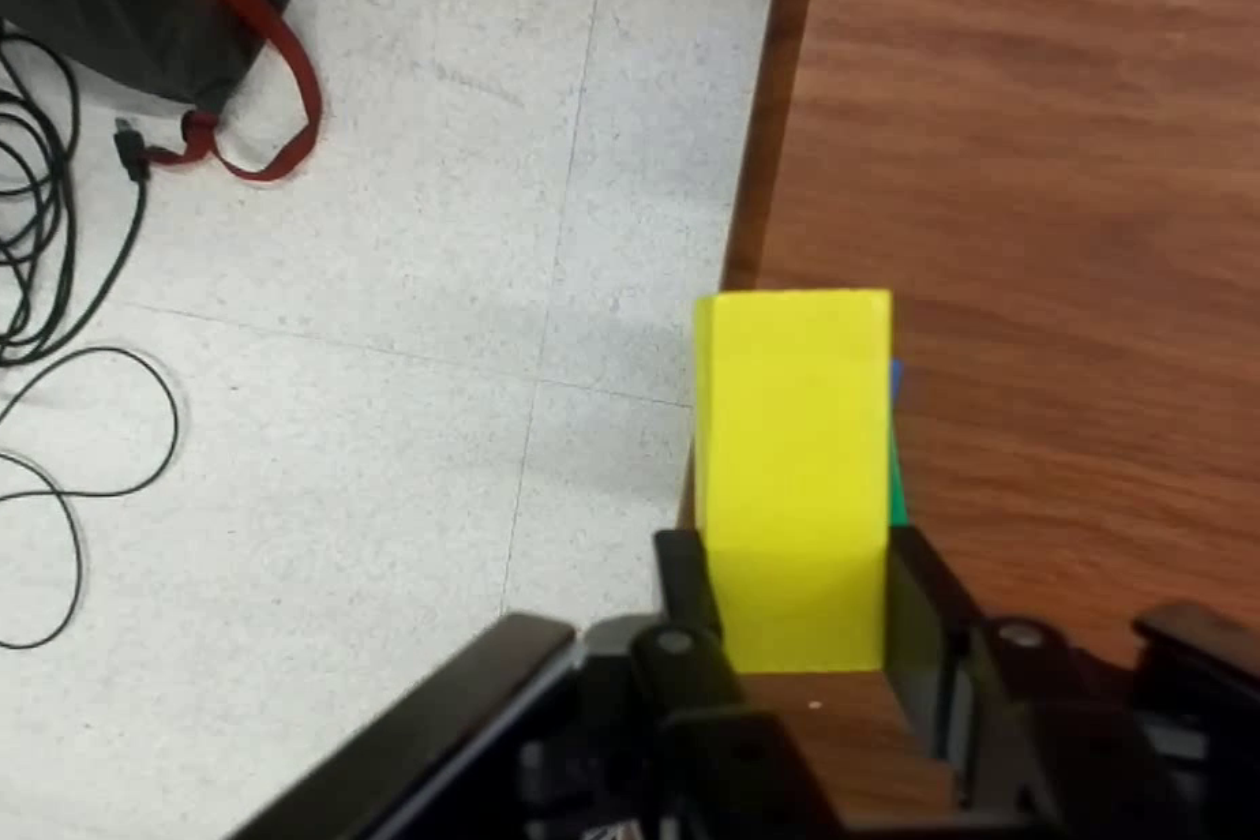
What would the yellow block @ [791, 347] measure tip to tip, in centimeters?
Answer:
Estimated 6.0 centimeters.
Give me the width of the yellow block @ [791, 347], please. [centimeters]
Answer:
About 3.0 centimeters, judging by the image.
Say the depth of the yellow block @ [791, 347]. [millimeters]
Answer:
154 millimeters from the camera.
